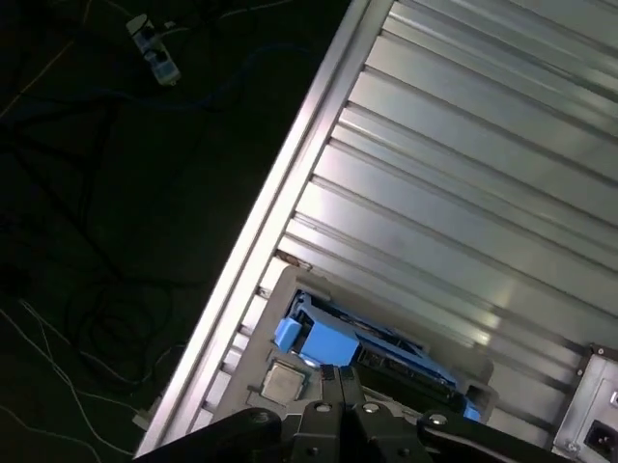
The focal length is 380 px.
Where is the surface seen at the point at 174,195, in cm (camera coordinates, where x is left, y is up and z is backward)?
(42.7, 13.1, -120.8)

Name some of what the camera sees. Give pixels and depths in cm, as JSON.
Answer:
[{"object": "grey holder", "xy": [249, 371], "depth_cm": 35.2}, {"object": "disk", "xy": [377, 352], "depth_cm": 20.9}]

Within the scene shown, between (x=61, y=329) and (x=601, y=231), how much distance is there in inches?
54.66

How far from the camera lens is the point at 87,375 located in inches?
47.08

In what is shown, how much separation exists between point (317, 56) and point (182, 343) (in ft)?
3.34

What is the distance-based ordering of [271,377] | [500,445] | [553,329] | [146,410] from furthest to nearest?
[146,410] > [553,329] > [271,377] > [500,445]

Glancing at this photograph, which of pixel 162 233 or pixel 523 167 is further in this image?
pixel 162 233

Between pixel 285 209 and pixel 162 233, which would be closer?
pixel 285 209

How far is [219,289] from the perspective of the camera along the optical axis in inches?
14.33

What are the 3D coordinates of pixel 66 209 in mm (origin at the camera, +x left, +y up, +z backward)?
(731, 81, -1139)

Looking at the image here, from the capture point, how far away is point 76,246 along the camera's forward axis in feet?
3.94

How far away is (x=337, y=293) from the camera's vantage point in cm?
36.1

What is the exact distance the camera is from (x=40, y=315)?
120.0cm

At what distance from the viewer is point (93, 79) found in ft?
3.98

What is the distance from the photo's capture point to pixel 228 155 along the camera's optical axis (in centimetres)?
121.7

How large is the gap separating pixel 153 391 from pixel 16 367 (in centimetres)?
44.4

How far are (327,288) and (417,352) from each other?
102mm

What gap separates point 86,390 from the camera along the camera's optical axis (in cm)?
119.5
